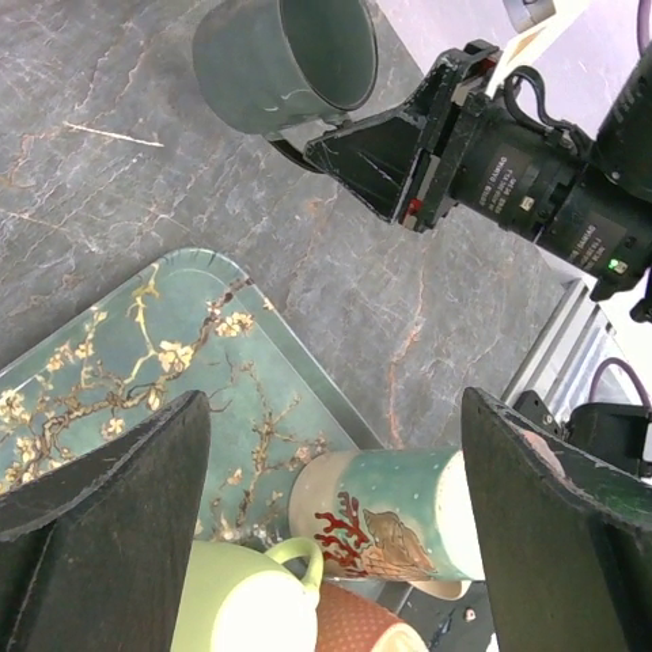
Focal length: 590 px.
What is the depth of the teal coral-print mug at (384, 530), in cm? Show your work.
Actual size ≈ 7.8 cm
Edges: (383, 450), (386, 579)
Size in the image = √((386 − 383)² + (579 − 450)²) = 129 px
Depth = focal length × actual size ÷ size in the image = 590 × 7.8 ÷ 129 = 35.7 cm
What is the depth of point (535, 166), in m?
0.30
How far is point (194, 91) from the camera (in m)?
0.47
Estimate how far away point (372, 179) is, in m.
0.36
